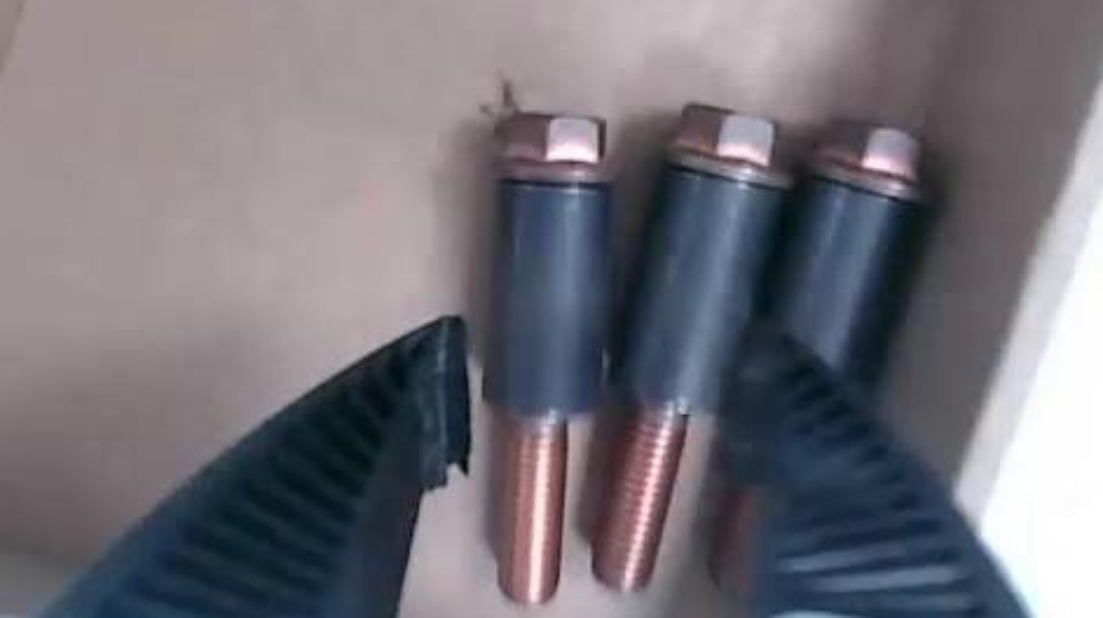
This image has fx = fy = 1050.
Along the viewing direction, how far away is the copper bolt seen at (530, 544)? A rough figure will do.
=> About 6 in
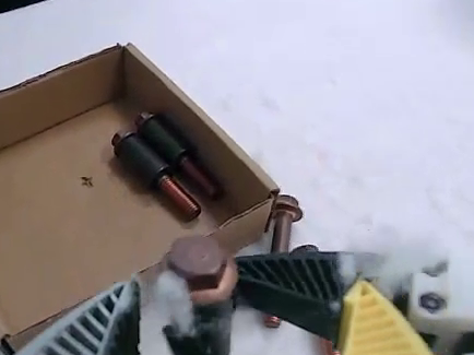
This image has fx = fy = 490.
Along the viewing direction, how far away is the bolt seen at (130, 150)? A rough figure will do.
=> About 12 in
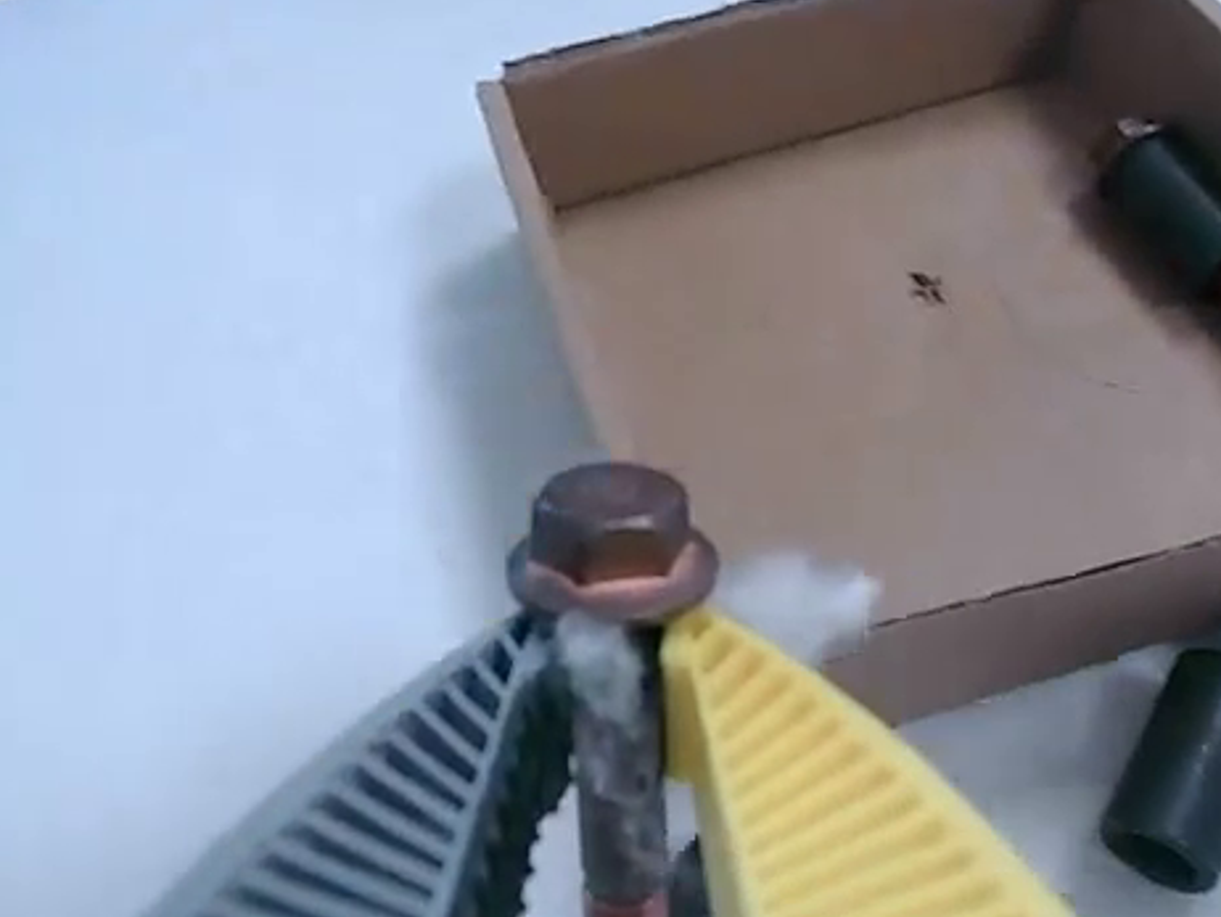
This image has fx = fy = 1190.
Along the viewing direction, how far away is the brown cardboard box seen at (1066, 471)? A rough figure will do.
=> About 9 in
